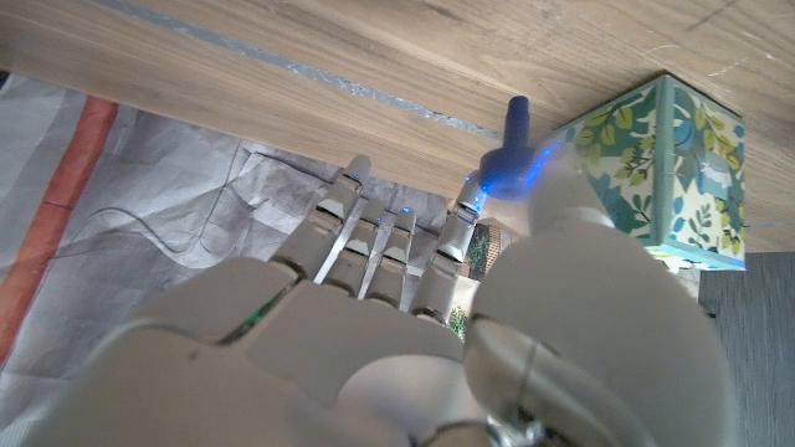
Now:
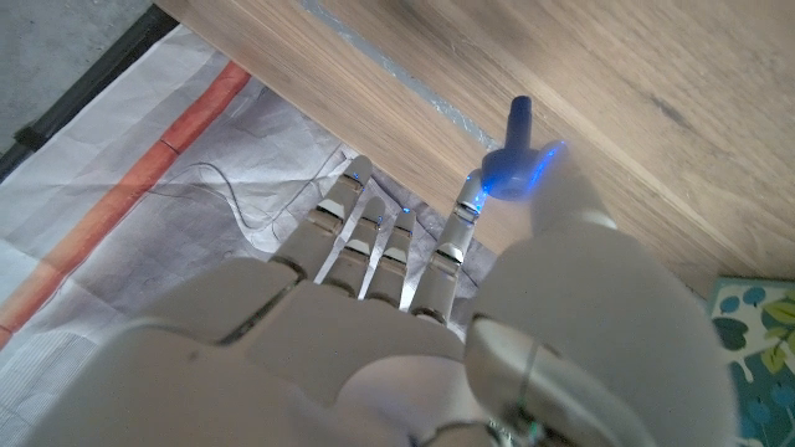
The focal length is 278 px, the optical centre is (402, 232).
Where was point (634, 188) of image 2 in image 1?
[462, 82]
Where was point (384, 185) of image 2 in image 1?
[297, 165]
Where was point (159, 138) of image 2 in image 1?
[41, 201]
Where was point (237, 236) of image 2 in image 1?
[169, 264]
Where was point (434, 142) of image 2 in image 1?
[312, 104]
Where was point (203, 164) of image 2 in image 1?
[103, 210]
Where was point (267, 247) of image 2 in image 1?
[204, 263]
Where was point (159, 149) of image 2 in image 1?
[47, 212]
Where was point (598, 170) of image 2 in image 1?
[432, 78]
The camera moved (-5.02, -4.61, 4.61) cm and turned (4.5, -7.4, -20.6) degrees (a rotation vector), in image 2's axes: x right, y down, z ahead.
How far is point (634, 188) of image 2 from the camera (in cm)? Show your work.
In image 1: (462, 82)
Lens distortion: small, but non-square pixels can throw off triangulation
Depth by eye: about 21.9 cm
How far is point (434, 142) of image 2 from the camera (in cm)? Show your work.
In image 1: (312, 104)
Lens distortion: small, but non-square pixels can throw off triangulation
Depth by eye: about 32.6 cm
